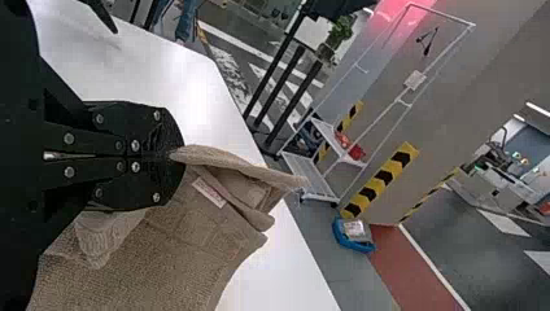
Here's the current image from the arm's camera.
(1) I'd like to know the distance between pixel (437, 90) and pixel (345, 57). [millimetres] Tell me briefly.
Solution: Measured in 3D, the distance from pixel (437, 90) to pixel (345, 57) is 1064mm.
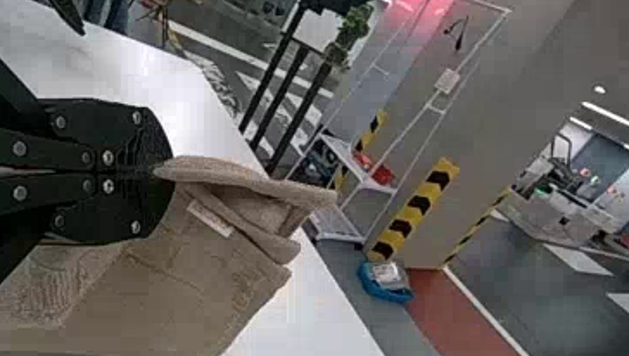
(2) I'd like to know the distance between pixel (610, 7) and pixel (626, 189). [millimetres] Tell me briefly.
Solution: Measured in 3D, the distance from pixel (610, 7) to pixel (626, 189) is 9291mm.
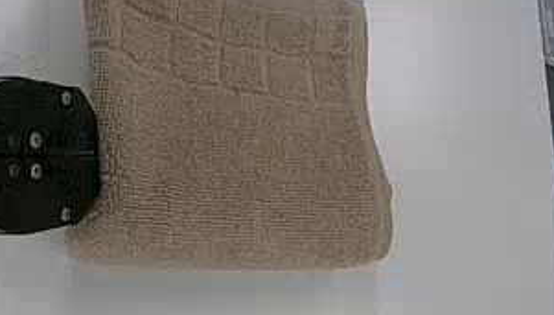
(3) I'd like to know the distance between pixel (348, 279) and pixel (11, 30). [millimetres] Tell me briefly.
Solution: Measured in 3D, the distance from pixel (348, 279) to pixel (11, 30) is 255mm.
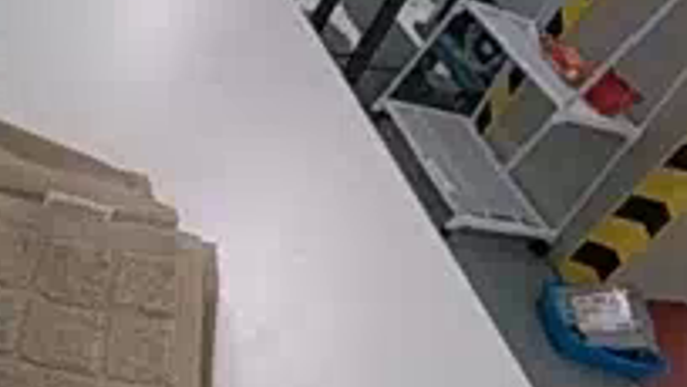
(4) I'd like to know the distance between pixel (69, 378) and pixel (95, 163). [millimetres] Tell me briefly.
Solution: Measured in 3D, the distance from pixel (69, 378) to pixel (95, 163) is 119mm.
